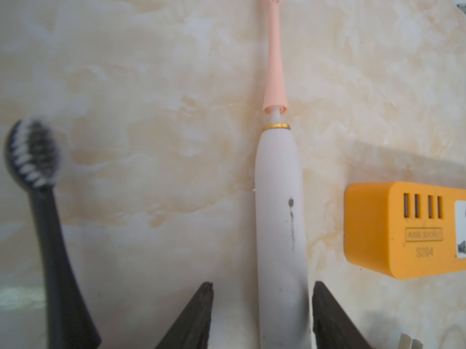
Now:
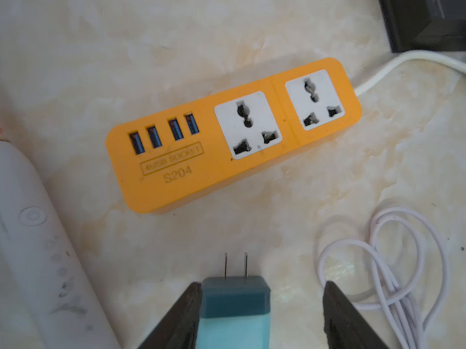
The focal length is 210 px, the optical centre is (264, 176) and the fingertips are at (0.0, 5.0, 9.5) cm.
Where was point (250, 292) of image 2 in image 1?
out of view
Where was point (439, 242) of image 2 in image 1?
out of view
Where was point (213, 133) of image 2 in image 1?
[450, 224]
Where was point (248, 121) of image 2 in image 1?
out of view
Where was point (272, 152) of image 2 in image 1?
out of view
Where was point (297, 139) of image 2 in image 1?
out of view
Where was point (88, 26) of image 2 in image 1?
[349, 50]
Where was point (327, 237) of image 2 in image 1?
[448, 342]
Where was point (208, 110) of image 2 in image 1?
[451, 201]
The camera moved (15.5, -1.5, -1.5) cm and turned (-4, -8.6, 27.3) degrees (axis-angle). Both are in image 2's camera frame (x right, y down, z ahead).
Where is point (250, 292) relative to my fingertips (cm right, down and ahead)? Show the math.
Match in image 1: out of view, so can't triangulate
Depth ≈ 11.6 cm
Right of the camera ≈ -0.7 cm
Down from the camera ≈ 6.0 cm
Offset = (right, down, depth) − fingertips = (-0.7, 6.0, 11.6) − (0.0, 5.0, 9.5) = (-0.7, 1.0, 2.1) cm
Would the fingertips close on that exact spot? no
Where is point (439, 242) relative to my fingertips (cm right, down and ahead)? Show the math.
Match in image 1: out of view, so can't triangulate
Depth ≈ 16.3 cm
Right of the camera ≈ 13.7 cm
Down from the camera ≈ 4.8 cm
Offset = (right, down, depth) − fingertips = (13.7, 4.8, 16.3) − (0.0, 5.0, 9.5) = (13.7, -0.2, 6.8) cm
Would the fingertips close on that exact spot? no
